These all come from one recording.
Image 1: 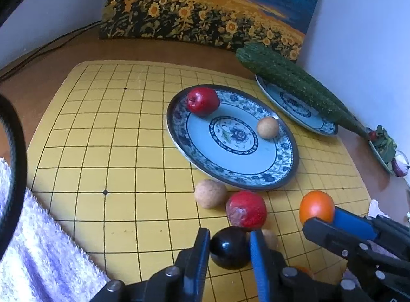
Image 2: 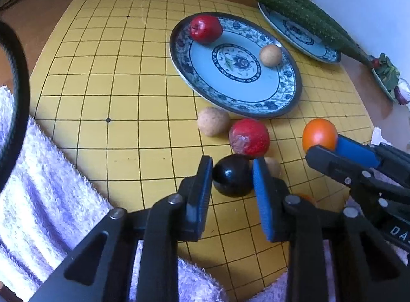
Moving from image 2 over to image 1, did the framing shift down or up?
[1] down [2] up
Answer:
[2] up
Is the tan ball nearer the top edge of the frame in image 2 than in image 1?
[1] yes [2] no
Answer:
[1] yes
